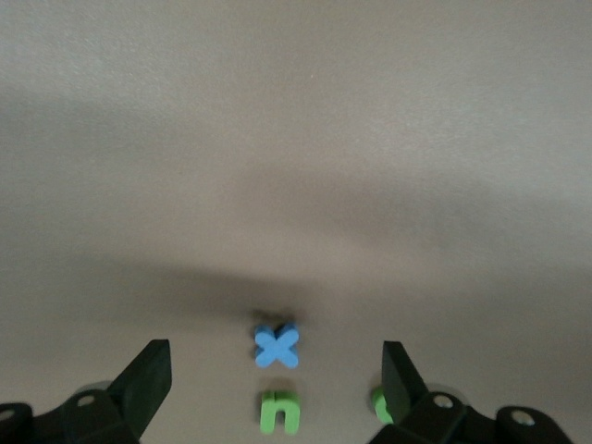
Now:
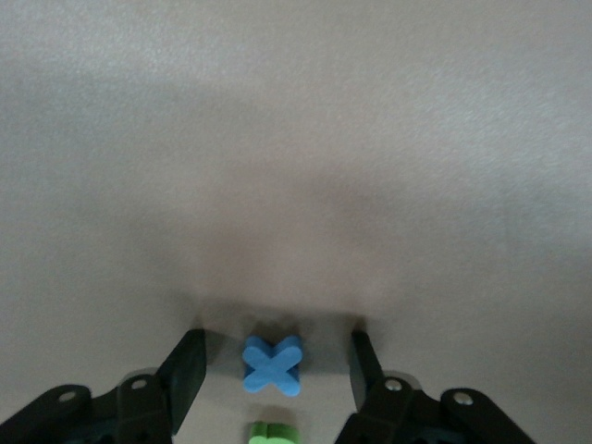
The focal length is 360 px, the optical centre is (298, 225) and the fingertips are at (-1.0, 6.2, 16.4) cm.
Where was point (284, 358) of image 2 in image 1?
[286, 339]
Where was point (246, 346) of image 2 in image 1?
[256, 332]
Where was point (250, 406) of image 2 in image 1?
[260, 378]
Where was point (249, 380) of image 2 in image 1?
[259, 358]
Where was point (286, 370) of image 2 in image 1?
[288, 348]
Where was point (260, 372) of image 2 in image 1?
[268, 351]
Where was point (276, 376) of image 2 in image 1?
[281, 354]
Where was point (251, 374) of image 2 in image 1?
[260, 353]
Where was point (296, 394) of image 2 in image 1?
[296, 366]
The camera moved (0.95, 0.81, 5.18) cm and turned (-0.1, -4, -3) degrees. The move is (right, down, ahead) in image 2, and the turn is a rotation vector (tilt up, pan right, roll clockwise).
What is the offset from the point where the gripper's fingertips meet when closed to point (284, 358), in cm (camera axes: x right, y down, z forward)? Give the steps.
Match in image 1: (286, 339)
Lens distortion: small
Corrected for the turn = (286, 339) rotated by (0.1, 4, 3) degrees = (305, 338)
Disparity in x = 305 - 284 = 21 px
Pixels from centre = 305 - 298 = 7 px
Depth = (focal length × move right - pixels from centre × move ahead) / disparity = (360 × 0.95 - 7 × 5.18) / 21 = (342 - 36.26) / 21 = 305.74 / 21 = 14.6 cm
Right of the camera = (x - centre x) × depth / focal length = (284 - 298) × 14.6 / 360 = -0.6 cm
Down from the camera = (y - centre y) × depth / focal length = (358 - 225) × 14.6 / 360 = 5.4 cm
Offset = (right, down, depth) - fingertips = (-0.6, 5.4, 14.6) - (-1.0, 6.2, 16.4) = (0.4, -0.8, -1.8) cm
Would the fingertips close on that exact spot? yes
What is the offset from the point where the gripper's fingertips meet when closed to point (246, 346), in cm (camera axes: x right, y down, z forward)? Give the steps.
Match in image 1: (256, 332)
Lens distortion: small
Corrected for the turn = (256, 332) rotated by (0.1, 4, 3) degrees = (276, 329)
Disparity in x = 276 - 246 = 30 px
Pixels from centre = 276 - 298 = -22 px
Depth = (focal length × move right - pixels from centre × move ahead) / disparity = (360 × 0.95 - (-22) × 5.18) / 30 = (342 - (-113.96)) / 30 = 455.96 / 30 = 15.2 cm
Right of the camera = (x - centre x) × depth / focal length = (246 - 298) × 15.2 / 360 = -2.2 cm
Down from the camera = (y - centre y) × depth / focal length = (346 - 225) × 15.2 / 360 = 5.1 cm
Offset = (right, down, depth) - fingertips = (-2.2, 5.1, 15.2) - (-1.0, 6.2, 16.4) = (-1.2, -1.1, -1.2) cm
Would the fingertips close on that exact spot? maybe
